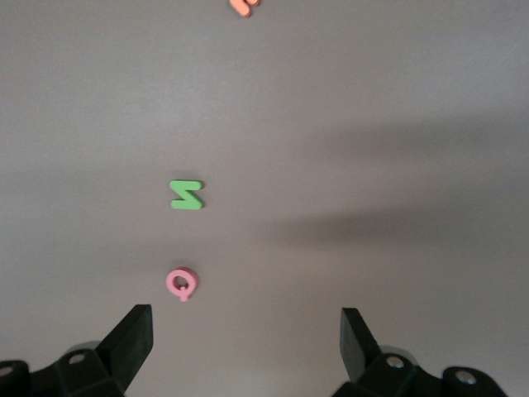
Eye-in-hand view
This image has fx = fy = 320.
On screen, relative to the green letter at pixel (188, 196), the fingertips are lower.
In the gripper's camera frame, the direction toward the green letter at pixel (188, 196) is up.
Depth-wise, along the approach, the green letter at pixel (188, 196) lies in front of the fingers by 17 cm.
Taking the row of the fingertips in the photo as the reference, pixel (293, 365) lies below it.
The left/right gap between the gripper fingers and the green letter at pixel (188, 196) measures 7 cm to the left.
